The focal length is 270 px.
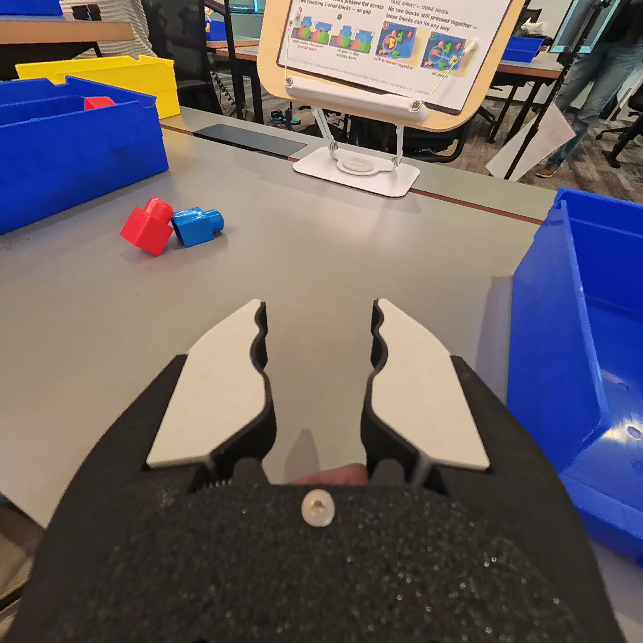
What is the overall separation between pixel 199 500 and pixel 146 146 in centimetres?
55.4

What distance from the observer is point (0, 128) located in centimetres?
28.8

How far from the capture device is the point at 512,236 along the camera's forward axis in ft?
1.343

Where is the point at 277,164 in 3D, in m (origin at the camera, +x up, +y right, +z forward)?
(0.311, -0.088, 0.535)

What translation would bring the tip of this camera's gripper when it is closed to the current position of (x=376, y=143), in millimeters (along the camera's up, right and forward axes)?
(984, 309, 1360)

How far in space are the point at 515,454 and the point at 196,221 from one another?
362 mm

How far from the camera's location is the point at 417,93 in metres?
0.364

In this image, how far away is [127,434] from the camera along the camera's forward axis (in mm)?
65

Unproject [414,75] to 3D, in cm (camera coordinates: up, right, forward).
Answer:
(32.8, 12.4, 36.0)

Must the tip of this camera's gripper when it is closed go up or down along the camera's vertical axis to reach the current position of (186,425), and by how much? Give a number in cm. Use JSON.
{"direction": "down", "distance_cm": 3.6}

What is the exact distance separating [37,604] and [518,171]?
261.5cm

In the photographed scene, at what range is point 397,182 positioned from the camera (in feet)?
1.648

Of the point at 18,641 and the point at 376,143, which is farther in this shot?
the point at 376,143

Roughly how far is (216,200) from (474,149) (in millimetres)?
3603

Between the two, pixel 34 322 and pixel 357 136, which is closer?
pixel 34 322

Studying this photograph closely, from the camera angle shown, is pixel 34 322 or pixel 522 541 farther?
pixel 34 322

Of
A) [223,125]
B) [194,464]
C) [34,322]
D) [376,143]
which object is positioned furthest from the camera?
[376,143]

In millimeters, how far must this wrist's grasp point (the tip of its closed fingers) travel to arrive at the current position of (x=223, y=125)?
766

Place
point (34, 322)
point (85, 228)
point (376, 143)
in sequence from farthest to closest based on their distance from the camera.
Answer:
point (376, 143) → point (85, 228) → point (34, 322)

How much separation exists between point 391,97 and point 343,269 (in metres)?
0.244

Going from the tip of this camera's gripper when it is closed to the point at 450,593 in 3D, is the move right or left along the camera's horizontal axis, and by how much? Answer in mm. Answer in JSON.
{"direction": "right", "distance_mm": 20}

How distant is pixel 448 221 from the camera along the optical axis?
42.8 centimetres

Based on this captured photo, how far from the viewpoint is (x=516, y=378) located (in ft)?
0.718

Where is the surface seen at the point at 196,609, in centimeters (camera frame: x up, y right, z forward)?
(-4.1, -1.8, 3.8)

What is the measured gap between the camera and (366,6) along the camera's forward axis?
358mm

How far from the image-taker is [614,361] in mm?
260

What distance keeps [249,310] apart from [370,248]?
0.284 m
